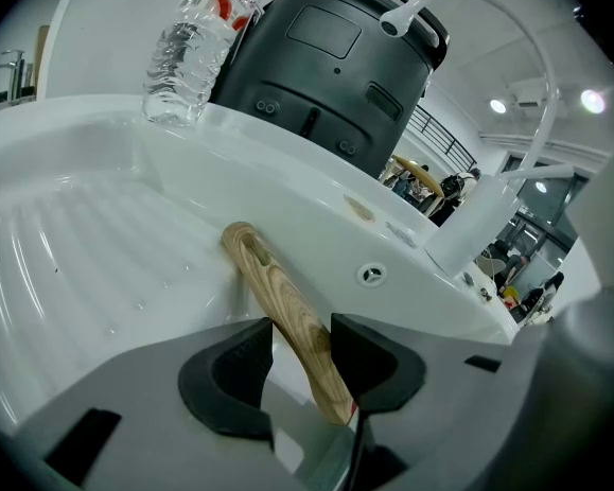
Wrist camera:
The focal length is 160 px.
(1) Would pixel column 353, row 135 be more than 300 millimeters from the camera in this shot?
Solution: Yep
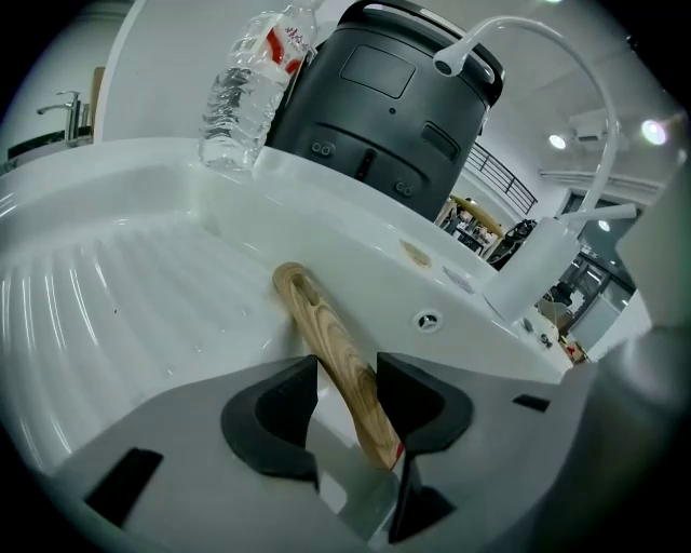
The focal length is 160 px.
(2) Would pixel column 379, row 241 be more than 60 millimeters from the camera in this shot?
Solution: Yep
